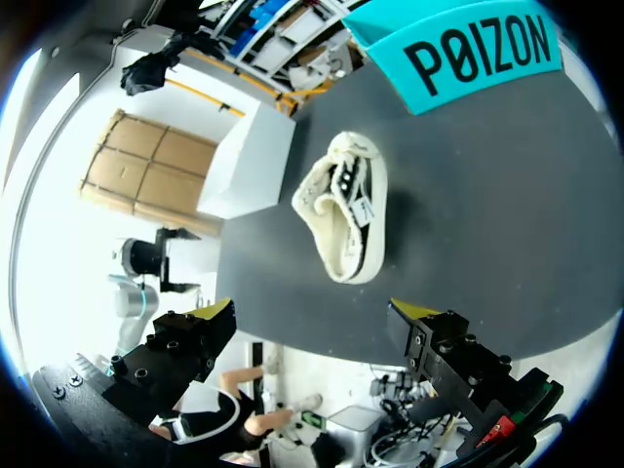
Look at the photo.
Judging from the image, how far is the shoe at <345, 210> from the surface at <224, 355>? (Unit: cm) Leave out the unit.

179.1

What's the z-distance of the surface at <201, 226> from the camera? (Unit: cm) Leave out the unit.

138.2

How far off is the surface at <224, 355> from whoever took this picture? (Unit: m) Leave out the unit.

1.428

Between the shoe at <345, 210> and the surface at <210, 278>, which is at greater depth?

surface at <210, 278>

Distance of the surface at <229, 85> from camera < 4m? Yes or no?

Yes

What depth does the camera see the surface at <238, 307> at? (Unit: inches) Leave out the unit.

22.5

